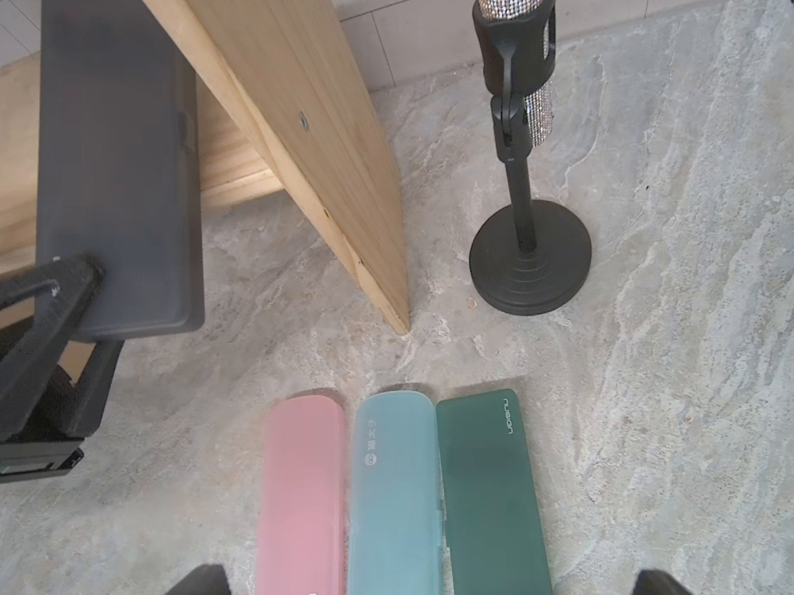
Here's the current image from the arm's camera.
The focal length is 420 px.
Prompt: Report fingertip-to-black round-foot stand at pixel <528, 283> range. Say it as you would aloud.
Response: three hundred twenty millimetres

